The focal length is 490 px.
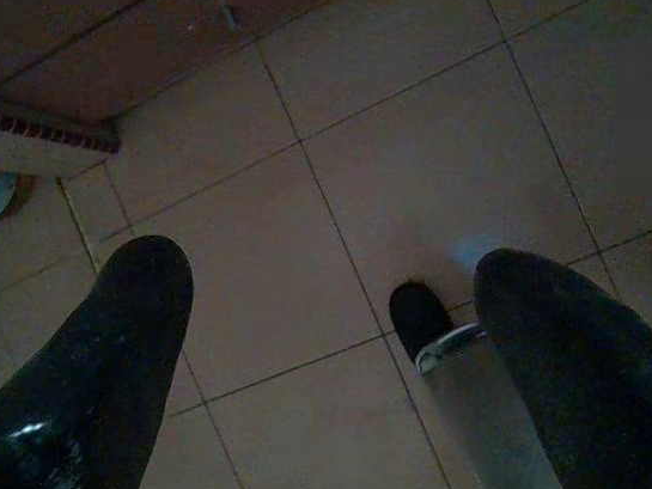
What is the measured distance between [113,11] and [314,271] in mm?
383

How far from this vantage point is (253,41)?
2.153 feet

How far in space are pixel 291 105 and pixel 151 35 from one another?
0.200 metres

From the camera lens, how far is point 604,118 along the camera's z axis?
598 millimetres

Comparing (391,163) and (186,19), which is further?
(391,163)

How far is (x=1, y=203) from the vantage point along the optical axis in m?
0.684

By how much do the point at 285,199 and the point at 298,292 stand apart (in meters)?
0.130

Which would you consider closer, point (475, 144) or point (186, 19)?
point (186, 19)

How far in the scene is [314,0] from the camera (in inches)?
23.73

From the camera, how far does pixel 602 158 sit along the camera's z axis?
0.600m

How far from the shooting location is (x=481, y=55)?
61.5 centimetres

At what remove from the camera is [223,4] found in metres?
0.523

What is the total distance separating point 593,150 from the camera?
60.1cm

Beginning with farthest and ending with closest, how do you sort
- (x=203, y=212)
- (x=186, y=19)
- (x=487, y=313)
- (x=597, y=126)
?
(x=203, y=212), (x=597, y=126), (x=186, y=19), (x=487, y=313)

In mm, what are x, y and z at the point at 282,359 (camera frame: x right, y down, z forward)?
(-61, 163, 687)

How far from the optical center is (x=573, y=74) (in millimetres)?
600

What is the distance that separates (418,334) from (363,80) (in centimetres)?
33.3

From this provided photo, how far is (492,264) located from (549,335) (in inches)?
0.89

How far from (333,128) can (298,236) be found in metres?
0.152

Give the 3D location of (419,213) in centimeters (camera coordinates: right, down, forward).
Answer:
(12.1, -4.0, 64.0)

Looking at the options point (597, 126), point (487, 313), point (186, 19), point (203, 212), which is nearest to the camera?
point (487, 313)

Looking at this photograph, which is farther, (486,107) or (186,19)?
(486,107)

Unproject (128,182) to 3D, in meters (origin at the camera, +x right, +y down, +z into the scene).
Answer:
(-0.288, -0.091, 0.704)
